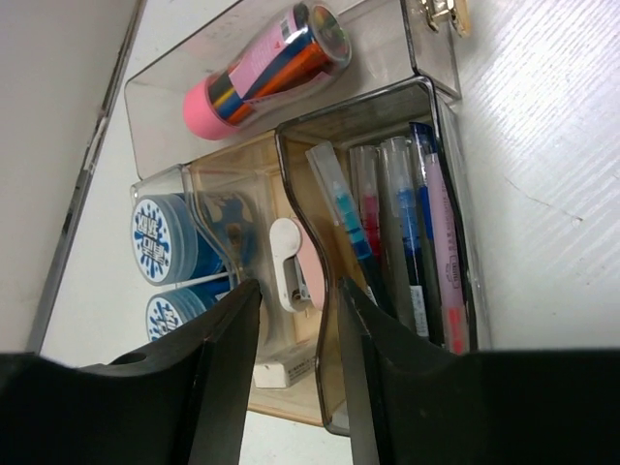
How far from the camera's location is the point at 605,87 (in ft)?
0.556

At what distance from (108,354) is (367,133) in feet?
1.514

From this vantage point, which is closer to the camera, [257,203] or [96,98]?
[257,203]

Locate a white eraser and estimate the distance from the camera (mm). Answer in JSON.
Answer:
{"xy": [286, 366], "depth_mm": 227}

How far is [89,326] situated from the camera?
530 mm

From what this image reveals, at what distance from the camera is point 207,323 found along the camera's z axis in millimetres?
97

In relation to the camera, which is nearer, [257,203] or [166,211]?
[166,211]

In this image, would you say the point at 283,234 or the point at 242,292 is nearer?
the point at 242,292

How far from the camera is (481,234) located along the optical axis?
207 mm

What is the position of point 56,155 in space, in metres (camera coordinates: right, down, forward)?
(-0.319, -0.100, 0.474)

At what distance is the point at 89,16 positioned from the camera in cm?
38.4

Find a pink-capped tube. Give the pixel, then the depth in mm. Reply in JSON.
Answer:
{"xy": [266, 63], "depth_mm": 223}

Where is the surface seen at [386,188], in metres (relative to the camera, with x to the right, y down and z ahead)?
(0.045, -0.028, 0.231)

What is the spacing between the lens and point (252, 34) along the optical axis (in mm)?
233

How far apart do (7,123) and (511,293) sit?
0.508 metres

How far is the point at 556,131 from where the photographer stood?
182 mm

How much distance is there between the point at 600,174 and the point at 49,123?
20.50 inches

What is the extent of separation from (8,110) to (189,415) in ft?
1.578

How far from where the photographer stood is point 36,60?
0.384 metres
